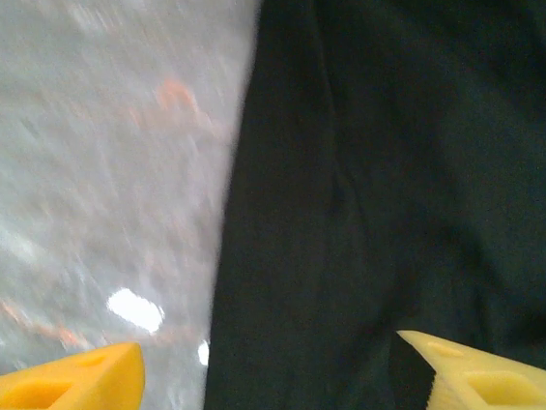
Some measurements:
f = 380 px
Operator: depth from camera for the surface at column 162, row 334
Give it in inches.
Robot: 8.3 in.
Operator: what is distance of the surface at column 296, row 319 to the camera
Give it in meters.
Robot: 0.212 m.
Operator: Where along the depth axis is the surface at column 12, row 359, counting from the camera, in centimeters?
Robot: 20.9 cm.
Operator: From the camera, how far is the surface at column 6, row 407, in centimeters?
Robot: 6.5 cm.
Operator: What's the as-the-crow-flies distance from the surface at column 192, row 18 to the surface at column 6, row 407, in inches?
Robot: 7.3 in.
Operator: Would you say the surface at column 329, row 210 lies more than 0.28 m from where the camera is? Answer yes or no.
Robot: No.
